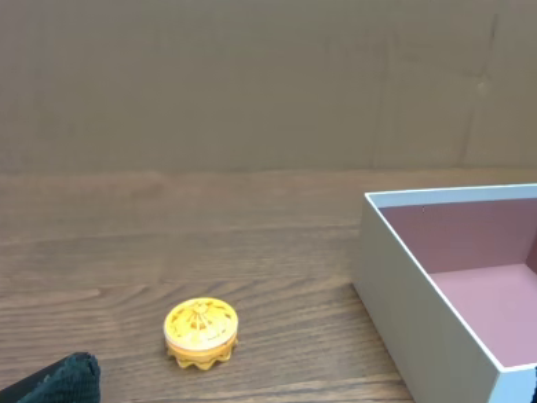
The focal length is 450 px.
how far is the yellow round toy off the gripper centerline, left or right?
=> left by 8.2 cm
